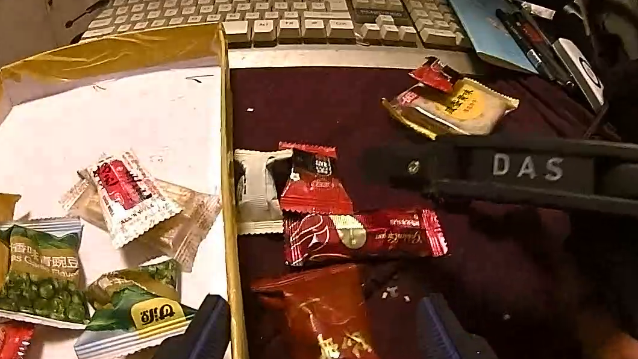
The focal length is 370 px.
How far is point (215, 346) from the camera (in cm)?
9.7
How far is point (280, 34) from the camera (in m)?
0.316
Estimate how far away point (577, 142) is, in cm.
8.2
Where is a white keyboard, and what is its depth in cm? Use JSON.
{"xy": [262, 8], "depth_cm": 32.8}
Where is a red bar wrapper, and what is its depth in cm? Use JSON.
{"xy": [387, 231], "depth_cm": 19.0}
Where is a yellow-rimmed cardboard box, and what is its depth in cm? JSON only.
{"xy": [176, 49], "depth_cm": 27.9}
